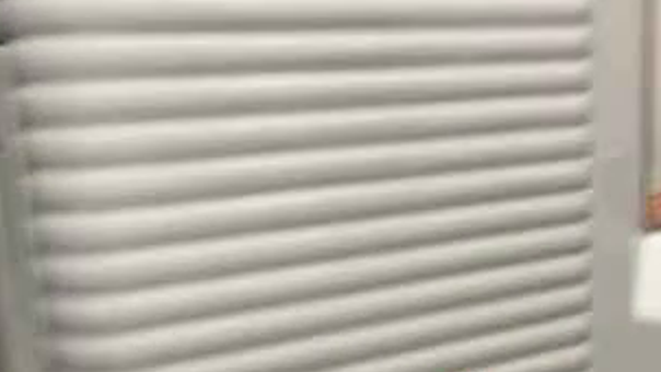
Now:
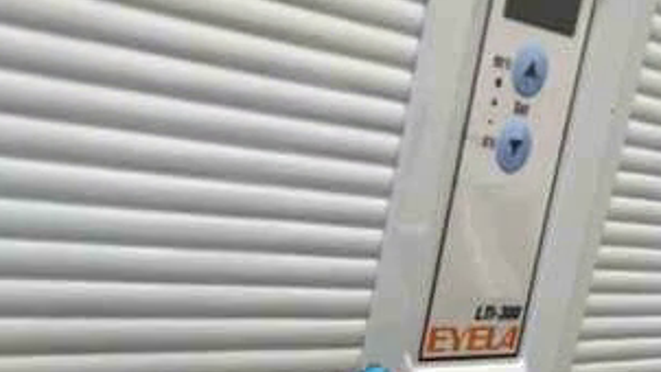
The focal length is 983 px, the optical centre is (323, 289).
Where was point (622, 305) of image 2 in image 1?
out of view
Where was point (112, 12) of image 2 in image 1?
out of view
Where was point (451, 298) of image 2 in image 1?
out of view
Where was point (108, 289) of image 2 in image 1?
[328, 197]
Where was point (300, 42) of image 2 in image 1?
out of view
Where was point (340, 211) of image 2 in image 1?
[538, 80]
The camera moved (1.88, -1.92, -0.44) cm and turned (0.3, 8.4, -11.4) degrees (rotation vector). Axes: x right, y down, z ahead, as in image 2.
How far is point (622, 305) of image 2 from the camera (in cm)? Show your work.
In image 1: out of view, so can't triangulate
Estimated depth ≈ 29.3 cm
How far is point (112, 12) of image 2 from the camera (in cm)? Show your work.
In image 1: out of view, so can't triangulate
Estimated depth ≈ 17.8 cm
